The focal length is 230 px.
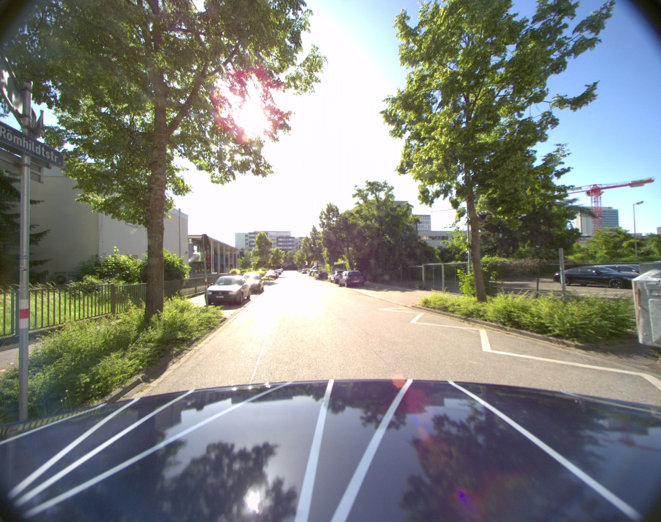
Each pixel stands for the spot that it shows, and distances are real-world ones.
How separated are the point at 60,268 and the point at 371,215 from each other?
77.9 ft

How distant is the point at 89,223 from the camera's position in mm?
13708

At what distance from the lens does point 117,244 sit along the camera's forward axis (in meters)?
15.3

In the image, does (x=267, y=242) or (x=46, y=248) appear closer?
(x=46, y=248)

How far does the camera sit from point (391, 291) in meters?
16.7

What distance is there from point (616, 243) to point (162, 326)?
68779 millimetres

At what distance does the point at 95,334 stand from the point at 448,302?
10.0 meters

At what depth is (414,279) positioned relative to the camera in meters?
27.0

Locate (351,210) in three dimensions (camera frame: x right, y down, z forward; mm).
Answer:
(2317, -6462, 28127)

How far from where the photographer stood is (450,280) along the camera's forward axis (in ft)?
88.7

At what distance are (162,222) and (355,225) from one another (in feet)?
80.9

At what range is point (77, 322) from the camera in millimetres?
7219

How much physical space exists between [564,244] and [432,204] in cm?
3637

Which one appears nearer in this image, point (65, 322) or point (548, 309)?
point (548, 309)

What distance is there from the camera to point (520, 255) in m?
30.5

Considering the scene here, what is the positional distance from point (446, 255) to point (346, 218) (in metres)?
15.2

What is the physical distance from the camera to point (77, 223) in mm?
13593

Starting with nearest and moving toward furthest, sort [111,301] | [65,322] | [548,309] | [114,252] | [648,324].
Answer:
[648,324] → [548,309] → [65,322] → [111,301] → [114,252]

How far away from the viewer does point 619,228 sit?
147 feet

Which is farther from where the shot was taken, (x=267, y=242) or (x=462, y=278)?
(x=267, y=242)

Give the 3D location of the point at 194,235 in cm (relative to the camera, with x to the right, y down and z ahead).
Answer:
(-2054, -419, 3477)

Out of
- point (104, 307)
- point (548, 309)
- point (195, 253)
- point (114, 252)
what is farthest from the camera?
point (195, 253)

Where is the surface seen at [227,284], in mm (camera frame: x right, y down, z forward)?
(-6296, 1276, 14041)
